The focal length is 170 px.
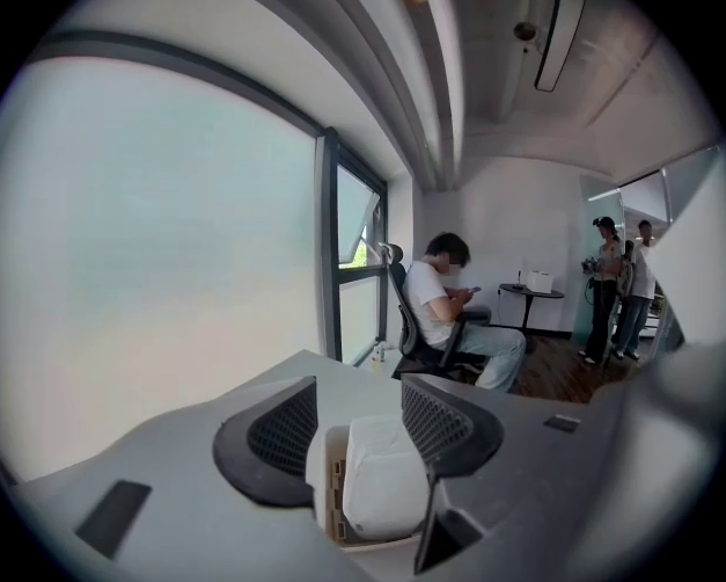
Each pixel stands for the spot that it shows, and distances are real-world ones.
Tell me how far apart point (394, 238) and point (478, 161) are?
1.830 metres

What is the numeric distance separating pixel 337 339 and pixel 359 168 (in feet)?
3.984

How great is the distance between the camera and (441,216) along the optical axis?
220.2 centimetres

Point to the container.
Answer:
[334,507]

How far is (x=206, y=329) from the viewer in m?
0.464

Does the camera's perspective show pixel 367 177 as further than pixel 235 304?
Yes

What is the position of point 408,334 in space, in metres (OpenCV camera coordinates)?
(0.315, 0.304, 1.175)

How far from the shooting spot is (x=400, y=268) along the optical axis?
1161 mm

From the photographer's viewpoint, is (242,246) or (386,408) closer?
(386,408)

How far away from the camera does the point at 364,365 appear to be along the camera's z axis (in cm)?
149.2

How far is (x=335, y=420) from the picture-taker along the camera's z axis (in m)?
0.243

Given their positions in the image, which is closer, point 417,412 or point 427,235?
point 417,412

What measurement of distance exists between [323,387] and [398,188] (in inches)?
69.32

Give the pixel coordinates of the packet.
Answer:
(386, 480)

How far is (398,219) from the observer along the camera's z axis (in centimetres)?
159.7

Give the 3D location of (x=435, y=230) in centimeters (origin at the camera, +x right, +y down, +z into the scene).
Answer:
(102.4, -85.6, 227.1)

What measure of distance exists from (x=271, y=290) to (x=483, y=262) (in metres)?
2.440

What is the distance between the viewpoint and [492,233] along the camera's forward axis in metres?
1.932

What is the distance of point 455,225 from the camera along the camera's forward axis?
2139 mm
